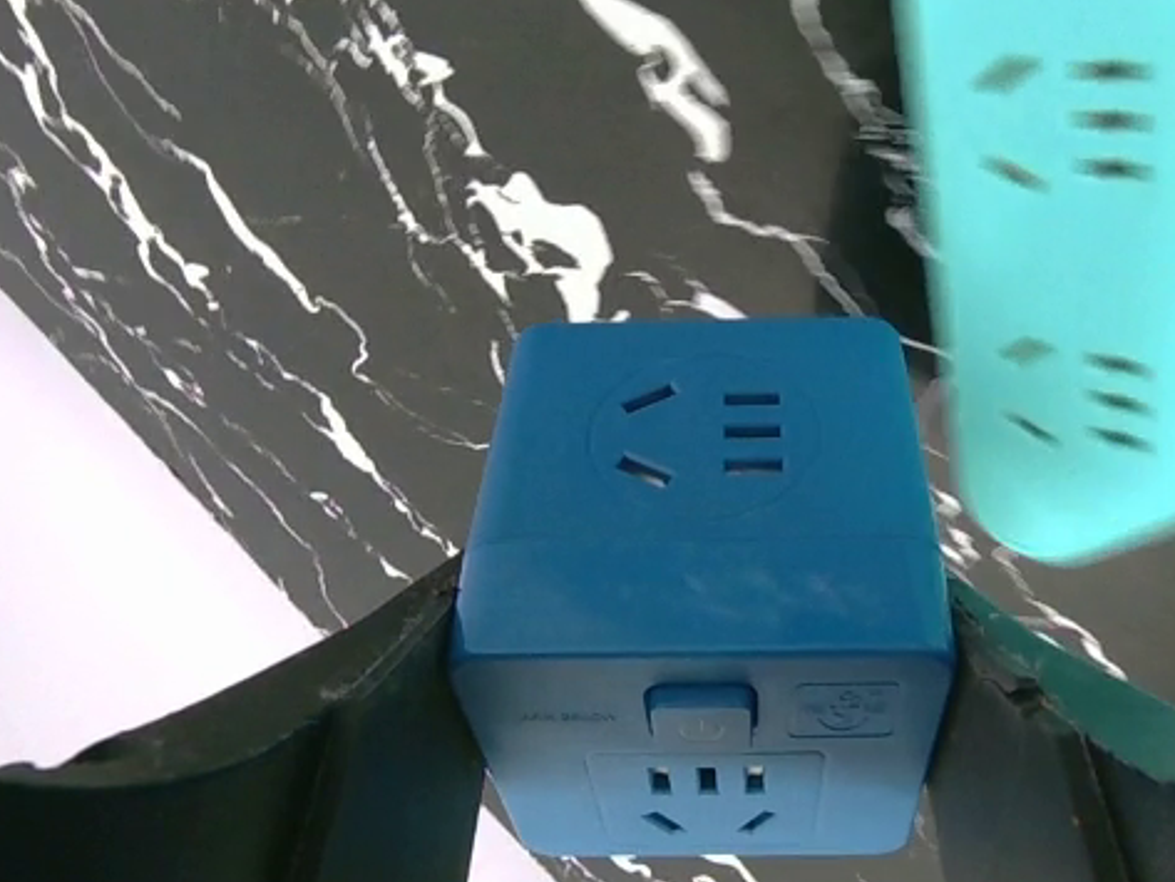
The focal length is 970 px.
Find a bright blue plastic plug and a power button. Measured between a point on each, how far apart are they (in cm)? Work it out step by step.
Bright blue plastic plug: at (701, 659), depth ≈ 10.9 cm
Power button: at (696, 714), depth ≈ 11.4 cm
Difference across the image ≈ 0.7 cm
Depth difference = 11.4 - 10.9 = 0.5 cm
Total distance = √(difference across the image² + depth difference²) = √(0.7² + 0.5²) = 0.9 cm
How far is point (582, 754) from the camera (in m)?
0.12
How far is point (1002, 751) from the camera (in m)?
0.10
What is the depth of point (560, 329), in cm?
14.4
